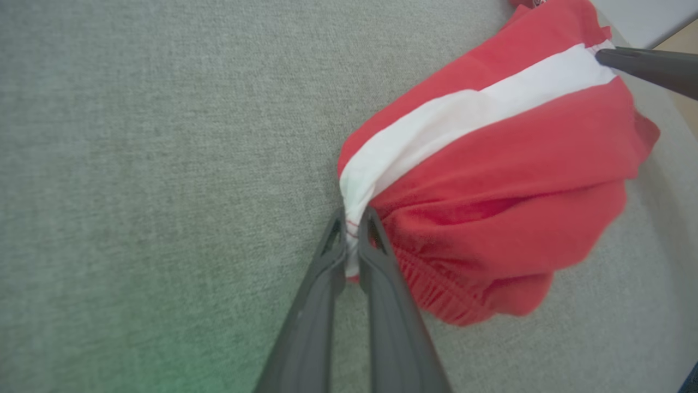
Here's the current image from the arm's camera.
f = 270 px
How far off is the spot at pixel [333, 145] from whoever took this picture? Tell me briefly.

About 120 millimetres.

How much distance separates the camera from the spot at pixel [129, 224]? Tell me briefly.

85 millimetres, roughly.

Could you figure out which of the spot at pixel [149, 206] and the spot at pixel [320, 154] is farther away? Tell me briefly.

The farther one is the spot at pixel [320, 154].

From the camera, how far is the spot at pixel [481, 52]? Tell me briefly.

Its depth is about 169 millimetres.

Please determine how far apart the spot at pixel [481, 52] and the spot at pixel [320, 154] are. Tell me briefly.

About 136 millimetres, straight-line.

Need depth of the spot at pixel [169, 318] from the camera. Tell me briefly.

The depth is 81 millimetres.

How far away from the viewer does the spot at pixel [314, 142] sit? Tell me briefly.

Around 117 millimetres.

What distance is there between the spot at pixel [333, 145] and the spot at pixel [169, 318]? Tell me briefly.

That's roughly 89 millimetres.

